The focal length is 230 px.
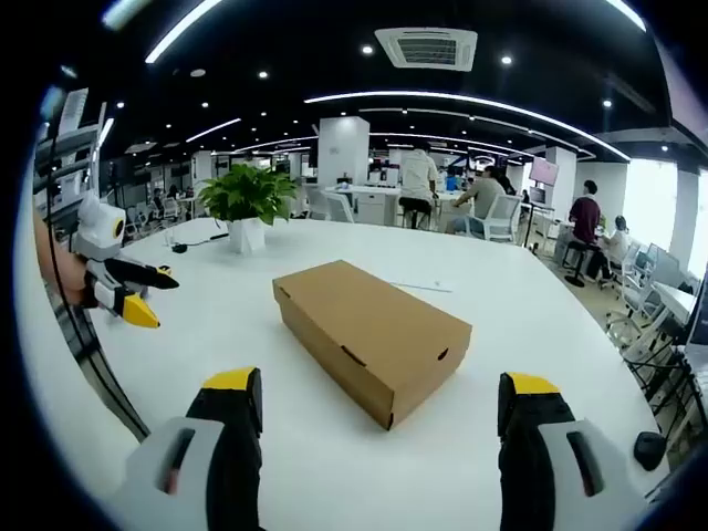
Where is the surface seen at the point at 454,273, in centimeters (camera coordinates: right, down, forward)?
(24.6, 1.1, 67.6)

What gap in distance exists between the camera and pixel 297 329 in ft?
1.172

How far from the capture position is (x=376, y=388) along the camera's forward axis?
213 mm

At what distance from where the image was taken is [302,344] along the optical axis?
0.369m

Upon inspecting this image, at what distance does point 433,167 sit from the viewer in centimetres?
254.4

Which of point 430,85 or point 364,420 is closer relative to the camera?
point 364,420

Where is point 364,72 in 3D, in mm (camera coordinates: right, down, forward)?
(-130, -3215, 2774)

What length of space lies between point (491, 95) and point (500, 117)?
133.5 cm

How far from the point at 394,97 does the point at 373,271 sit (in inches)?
193.95

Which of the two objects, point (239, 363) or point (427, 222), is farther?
point (427, 222)

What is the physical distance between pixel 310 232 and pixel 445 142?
6.027 meters

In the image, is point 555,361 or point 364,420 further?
point 555,361

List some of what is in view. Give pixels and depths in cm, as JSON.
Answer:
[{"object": "plant", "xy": [246, 199], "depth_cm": 66.4}]

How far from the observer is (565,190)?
385.1 centimetres

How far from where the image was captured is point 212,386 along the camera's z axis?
7.7 centimetres

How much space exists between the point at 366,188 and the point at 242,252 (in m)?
3.110

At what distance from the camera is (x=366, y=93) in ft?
11.195

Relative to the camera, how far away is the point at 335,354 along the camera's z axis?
26.1 cm
